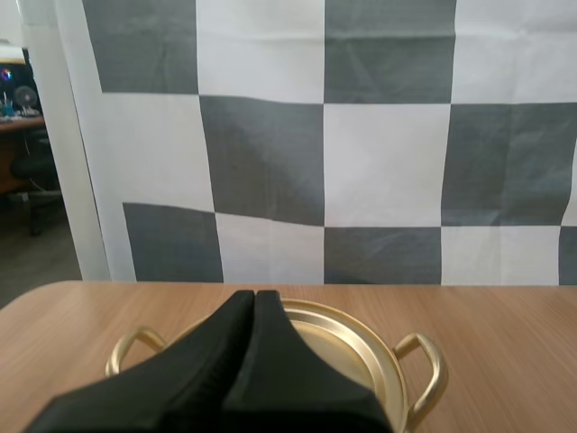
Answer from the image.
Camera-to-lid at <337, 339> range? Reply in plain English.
Maybe 27.5 centimeters.
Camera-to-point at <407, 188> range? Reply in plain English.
Maybe 45.5 centimeters.
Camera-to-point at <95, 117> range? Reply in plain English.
Maybe 47.9 centimeters.
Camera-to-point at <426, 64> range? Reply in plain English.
Maybe 42.3 centimeters.
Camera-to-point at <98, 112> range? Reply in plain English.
Maybe 47.4 centimeters.
